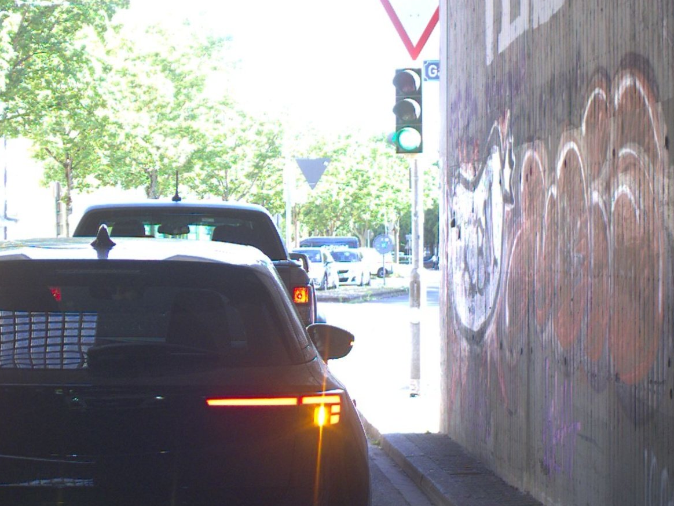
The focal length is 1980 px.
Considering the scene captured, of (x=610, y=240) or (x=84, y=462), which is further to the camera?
(x=610, y=240)

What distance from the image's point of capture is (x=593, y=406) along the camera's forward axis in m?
9.88

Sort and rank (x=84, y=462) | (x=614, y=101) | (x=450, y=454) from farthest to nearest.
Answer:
(x=450, y=454), (x=614, y=101), (x=84, y=462)

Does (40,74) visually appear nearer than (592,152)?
No

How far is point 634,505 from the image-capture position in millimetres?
8817

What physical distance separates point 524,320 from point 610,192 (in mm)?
2620

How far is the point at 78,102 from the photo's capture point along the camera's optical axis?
6019 cm

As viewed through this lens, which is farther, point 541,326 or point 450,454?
point 450,454

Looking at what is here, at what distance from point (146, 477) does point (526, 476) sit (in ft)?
20.4

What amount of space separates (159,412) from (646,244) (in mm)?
3461

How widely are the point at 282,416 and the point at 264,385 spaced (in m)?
0.12

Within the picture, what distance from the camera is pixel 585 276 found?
10081 mm

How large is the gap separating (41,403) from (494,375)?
7.73 meters

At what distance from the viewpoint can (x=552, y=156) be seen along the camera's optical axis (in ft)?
36.1

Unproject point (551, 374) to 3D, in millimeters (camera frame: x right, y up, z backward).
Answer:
(1181, -664, -10996)

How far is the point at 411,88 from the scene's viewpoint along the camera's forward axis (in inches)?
736

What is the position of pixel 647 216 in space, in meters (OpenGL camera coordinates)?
(1.34, 0.16, -8.61)

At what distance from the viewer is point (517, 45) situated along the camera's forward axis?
1228cm

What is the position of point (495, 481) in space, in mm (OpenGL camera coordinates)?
(978, -1395, -12239)

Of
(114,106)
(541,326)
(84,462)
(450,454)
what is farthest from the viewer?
(114,106)

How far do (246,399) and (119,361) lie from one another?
396mm

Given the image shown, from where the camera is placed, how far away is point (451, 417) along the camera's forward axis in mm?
16781

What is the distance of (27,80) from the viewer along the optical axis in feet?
183
